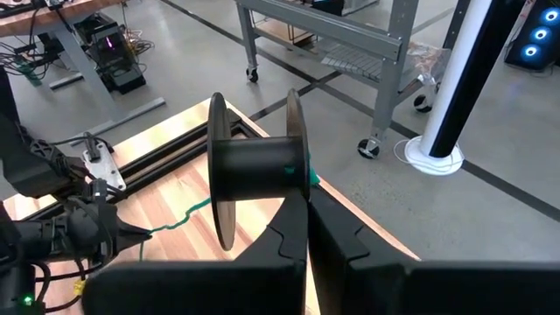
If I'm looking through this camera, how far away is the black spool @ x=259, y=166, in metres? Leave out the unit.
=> 0.12
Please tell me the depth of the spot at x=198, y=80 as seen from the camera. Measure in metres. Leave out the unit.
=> 2.42
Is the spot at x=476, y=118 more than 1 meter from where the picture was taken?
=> yes
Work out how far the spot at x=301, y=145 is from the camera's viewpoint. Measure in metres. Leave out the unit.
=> 0.12
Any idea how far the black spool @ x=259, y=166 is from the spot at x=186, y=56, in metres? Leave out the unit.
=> 2.94
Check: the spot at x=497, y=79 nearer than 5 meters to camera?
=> yes
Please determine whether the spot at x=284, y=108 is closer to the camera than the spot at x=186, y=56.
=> yes
